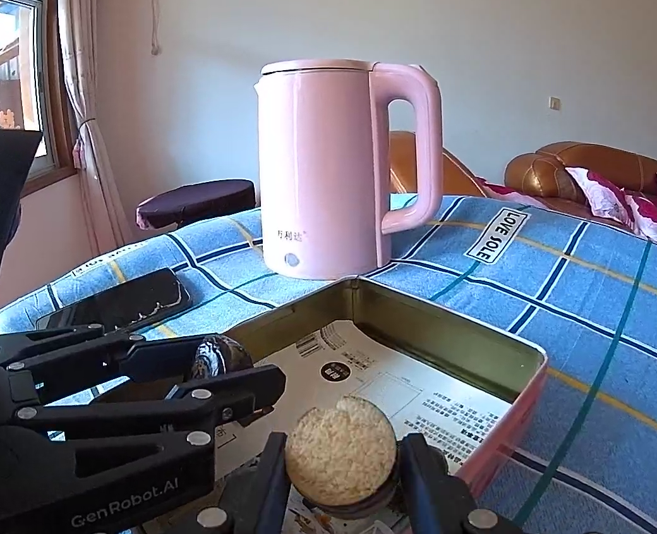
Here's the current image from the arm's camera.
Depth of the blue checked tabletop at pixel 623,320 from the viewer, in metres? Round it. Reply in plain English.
Relative to the camera, the blue checked tabletop at pixel 623,320 sits at a depth of 0.26 m.
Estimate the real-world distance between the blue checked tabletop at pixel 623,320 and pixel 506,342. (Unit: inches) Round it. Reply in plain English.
A string stretched from the blue checked tabletop at pixel 623,320 to pixel 506,342 would measure 6 in.
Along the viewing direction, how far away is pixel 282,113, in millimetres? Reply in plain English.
The distance from the camera to pixel 282,113 is 345 mm.
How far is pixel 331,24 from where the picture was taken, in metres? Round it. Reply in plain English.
The depth of pixel 331,24 is 1.97 m.
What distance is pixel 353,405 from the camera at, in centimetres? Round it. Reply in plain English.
Measured from the camera, pixel 353,405 is 11 cm away.
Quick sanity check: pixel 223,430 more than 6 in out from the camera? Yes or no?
Yes
